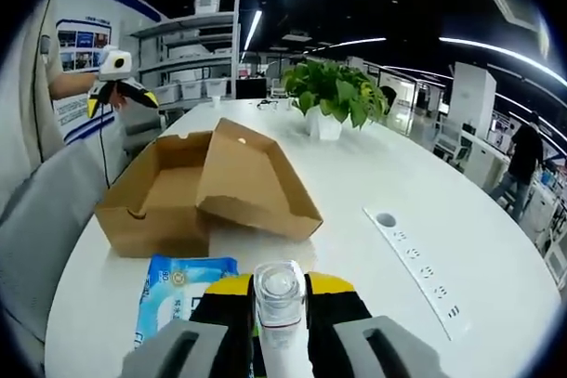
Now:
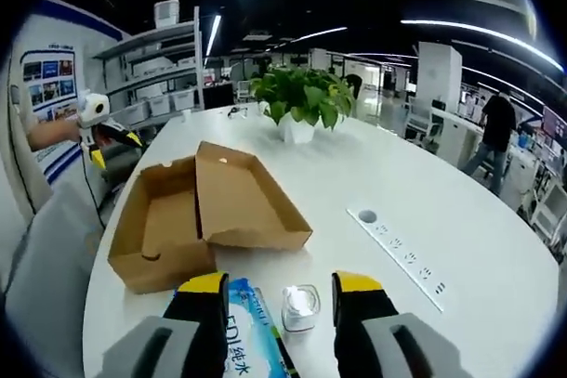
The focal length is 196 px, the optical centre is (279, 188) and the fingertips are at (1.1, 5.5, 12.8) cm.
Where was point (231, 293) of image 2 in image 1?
[213, 271]
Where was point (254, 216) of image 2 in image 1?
[260, 195]
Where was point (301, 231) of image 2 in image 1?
[308, 218]
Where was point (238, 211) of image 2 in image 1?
[244, 187]
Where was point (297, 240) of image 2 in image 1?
[304, 228]
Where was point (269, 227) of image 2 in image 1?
[275, 210]
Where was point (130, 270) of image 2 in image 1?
[115, 226]
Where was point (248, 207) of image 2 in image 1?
[256, 186]
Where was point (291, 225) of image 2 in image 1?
[298, 209]
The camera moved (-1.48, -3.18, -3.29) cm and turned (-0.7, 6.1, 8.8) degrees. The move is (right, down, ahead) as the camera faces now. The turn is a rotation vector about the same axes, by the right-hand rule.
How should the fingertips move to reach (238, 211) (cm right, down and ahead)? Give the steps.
In image 1: (244, 187)
Lens distortion: small
Without the rotation = (244, 187) rotated by (0.7, -6.1, -8.8) degrees = (222, 192)
Disparity in y = 192 - 211 = -19 px
Pixels from centre = 192 - 188 = 4 px
Depth = (focal length · move down - pixels from centre · move ahead) / disparity = (196 · (-3.18) - 4 · (-3.29)) / (-19) = (-623.28 - (-13.16)) / (-19) = -610.12 / (-19) = 32.1 cm
Right of the camera ≈ -6.9 cm
Down from the camera ≈ 3.8 cm
Offset = (right, down, depth) - fingertips = (-6.9, 3.8, 32.1) - (1.1, 5.5, 12.8) = (-8.0, -1.7, 19.3) cm
Between the fingers? no
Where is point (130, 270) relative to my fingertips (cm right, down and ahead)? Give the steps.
In image 1: (115, 226)
Lens distortion: too large to triangulate
Depth ≈ 19.3 cm
Right of the camera ≈ -20.5 cm
Down from the camera ≈ 11.3 cm
Offset = (right, down, depth) - fingertips = (-20.5, 11.3, 19.3) - (1.1, 5.5, 12.8) = (-21.6, 5.8, 6.5) cm
Between the fingers? no
